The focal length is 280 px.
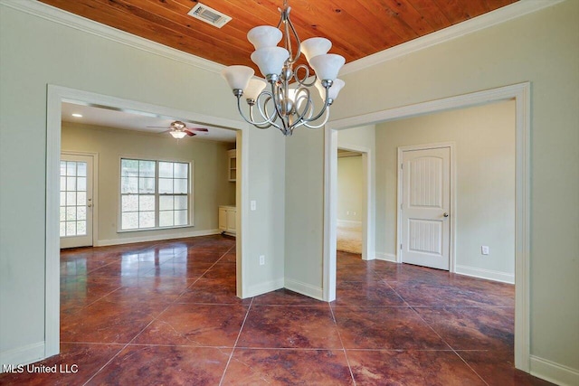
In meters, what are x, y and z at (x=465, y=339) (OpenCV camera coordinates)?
(1.56, 1.30, 2.50)

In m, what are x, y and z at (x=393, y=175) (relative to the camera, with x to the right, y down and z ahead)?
(1.92, -0.32, 5.22)

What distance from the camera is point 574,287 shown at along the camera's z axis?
1.88 metres

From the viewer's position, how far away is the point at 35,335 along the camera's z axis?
2139 millimetres

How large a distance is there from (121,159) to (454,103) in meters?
6.92

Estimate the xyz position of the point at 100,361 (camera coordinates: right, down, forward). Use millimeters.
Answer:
(-1450, 1294, 2164)

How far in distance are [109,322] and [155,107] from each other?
2160 millimetres

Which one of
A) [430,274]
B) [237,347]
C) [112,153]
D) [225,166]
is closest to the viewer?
[237,347]

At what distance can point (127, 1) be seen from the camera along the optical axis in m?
2.04

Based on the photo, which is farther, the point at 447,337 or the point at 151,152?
the point at 151,152

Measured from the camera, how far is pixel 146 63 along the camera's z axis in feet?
8.59

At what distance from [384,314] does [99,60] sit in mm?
3611

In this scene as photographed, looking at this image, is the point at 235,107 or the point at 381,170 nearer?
the point at 235,107

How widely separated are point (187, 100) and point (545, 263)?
3311 mm

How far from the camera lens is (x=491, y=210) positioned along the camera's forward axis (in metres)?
4.17

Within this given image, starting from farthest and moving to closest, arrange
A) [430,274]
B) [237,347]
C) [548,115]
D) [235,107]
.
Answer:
1. [430,274]
2. [235,107]
3. [237,347]
4. [548,115]

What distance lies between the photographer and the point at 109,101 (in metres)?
2.41

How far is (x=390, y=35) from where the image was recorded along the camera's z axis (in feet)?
8.20

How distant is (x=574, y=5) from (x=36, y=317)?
4.41 meters

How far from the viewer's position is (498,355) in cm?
225

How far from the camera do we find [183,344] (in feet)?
7.88

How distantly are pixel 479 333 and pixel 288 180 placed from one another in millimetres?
2569
